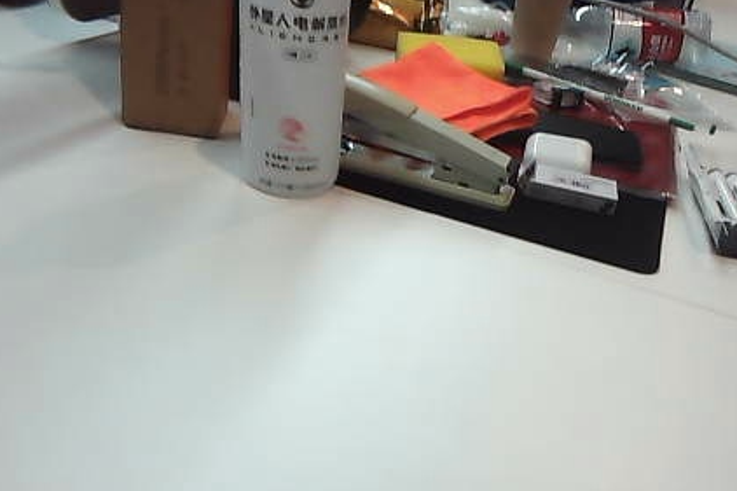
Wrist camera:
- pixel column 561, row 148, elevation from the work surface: 26 millimeters.
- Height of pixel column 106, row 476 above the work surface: 0 millimeters.
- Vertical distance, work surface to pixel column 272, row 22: 115 millimeters.
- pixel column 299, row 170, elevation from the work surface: 21 millimeters.
